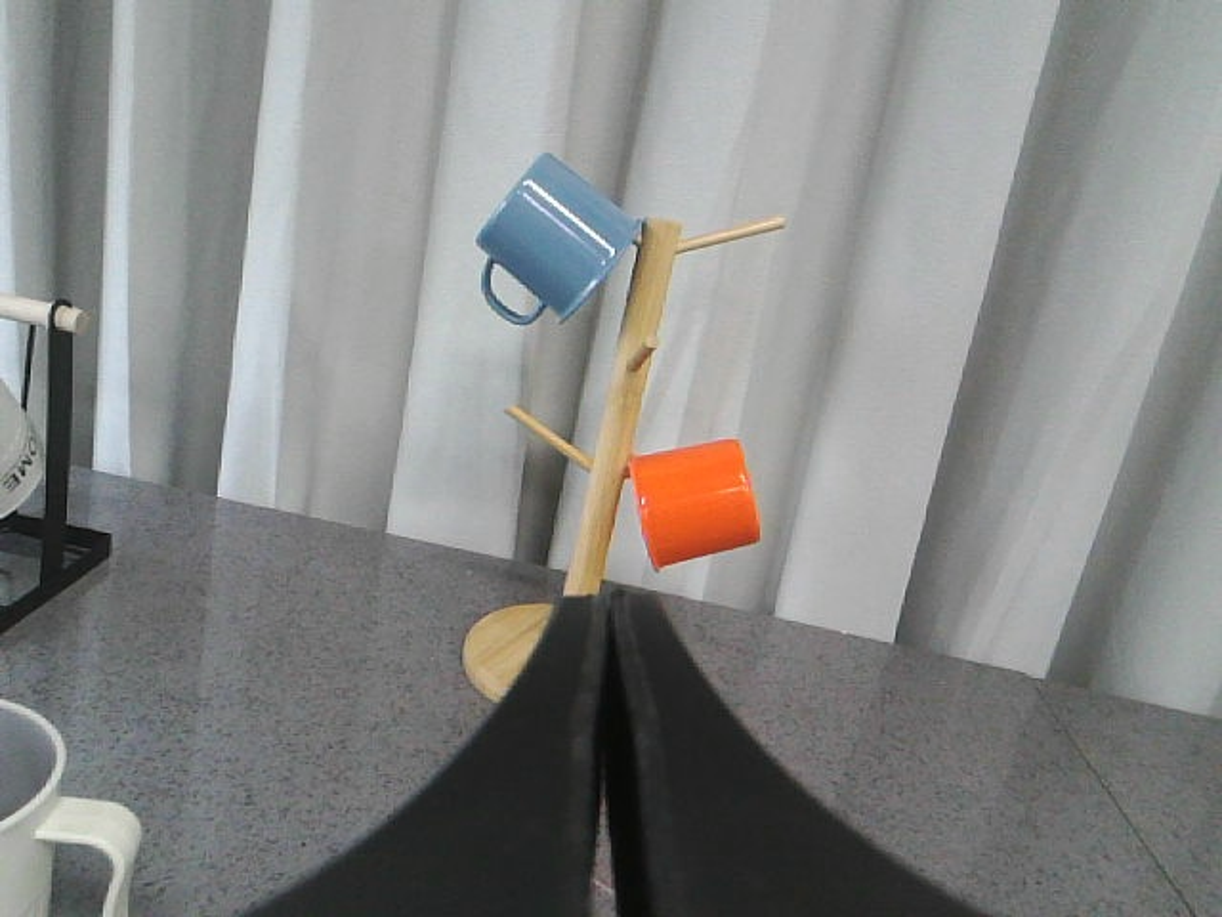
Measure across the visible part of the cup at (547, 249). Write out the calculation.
Real span ≈ 6.7 cm
Opposite edges: (496, 208), (594, 287)
Span in the image = sqrt((594 - 496)^2 + (287 - 208)^2) = 126 px
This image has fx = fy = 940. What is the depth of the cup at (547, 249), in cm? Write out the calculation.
Depth = focal length * real span / span in the image = 940 * 6.7 / 126 = 50.0 cm
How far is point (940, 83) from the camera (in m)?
0.622
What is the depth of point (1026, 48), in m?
0.606
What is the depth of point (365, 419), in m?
0.746
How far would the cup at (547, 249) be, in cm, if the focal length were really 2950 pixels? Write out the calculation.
Depth = focal length * real span / span in the image = 2950 * 6.7 / 126 = 156.9 cm
